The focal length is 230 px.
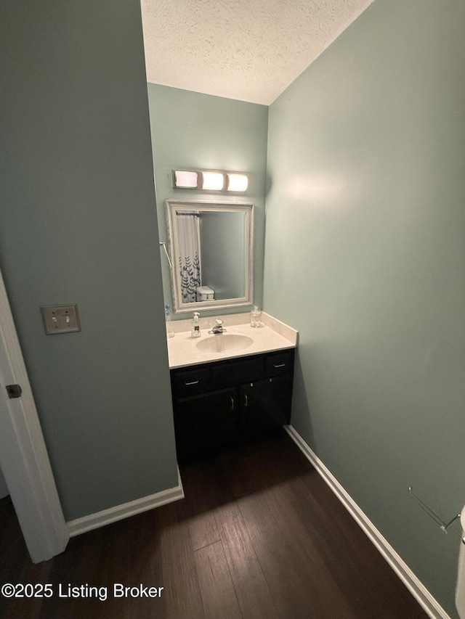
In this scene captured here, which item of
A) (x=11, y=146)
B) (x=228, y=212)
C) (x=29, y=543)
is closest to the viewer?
(x=11, y=146)

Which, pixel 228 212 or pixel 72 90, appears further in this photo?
pixel 228 212

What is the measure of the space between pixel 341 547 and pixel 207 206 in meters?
2.25

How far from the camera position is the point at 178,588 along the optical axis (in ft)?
3.49

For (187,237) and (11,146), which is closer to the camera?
(11,146)

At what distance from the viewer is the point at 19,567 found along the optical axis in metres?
1.14

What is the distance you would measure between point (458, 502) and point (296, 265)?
135 centimetres

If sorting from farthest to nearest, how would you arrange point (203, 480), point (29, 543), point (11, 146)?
point (203, 480), point (29, 543), point (11, 146)

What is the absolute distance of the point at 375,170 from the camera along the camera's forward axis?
105 centimetres

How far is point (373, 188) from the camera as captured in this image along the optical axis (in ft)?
3.51

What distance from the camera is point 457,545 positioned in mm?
893

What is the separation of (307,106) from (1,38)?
1407 millimetres

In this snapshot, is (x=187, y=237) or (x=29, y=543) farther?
(x=187, y=237)

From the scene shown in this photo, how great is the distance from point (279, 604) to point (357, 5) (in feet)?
8.65

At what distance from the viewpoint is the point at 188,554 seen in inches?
46.7

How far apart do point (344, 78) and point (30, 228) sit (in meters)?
1.59

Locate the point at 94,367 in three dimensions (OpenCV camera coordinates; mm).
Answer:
(-647, 272, 1098)

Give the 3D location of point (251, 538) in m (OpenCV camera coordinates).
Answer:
(0.10, 1.22, 1.25)

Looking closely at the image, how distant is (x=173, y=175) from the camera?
1.67m

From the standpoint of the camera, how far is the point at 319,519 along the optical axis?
1.34 meters

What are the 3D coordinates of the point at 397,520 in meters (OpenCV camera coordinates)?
(0.78, 1.00, 1.11)

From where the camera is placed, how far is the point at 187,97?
63.7 inches

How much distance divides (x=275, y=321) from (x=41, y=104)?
5.76ft
